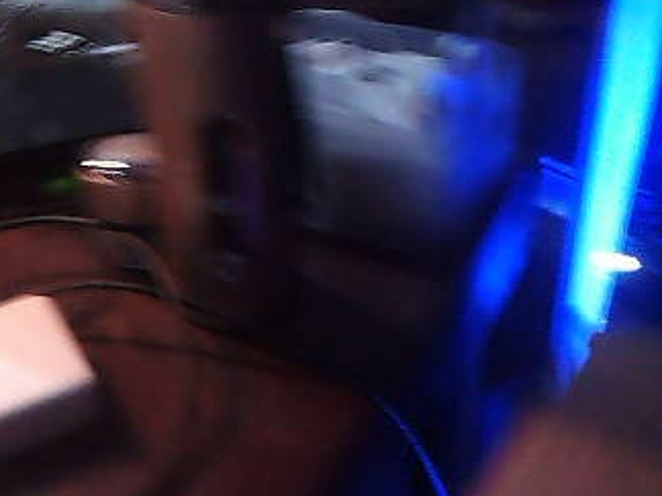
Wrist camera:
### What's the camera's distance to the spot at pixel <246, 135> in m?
0.453 m.

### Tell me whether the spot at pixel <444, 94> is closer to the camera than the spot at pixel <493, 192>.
Yes.

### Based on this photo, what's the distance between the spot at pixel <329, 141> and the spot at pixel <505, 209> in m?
0.135 m.

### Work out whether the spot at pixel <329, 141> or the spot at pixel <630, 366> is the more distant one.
The spot at pixel <329, 141>.

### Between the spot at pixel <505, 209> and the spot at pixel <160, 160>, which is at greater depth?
The spot at pixel <505, 209>.

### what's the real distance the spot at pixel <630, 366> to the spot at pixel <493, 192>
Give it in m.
0.206 m.

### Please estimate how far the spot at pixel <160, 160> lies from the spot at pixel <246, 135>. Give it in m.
0.055 m.

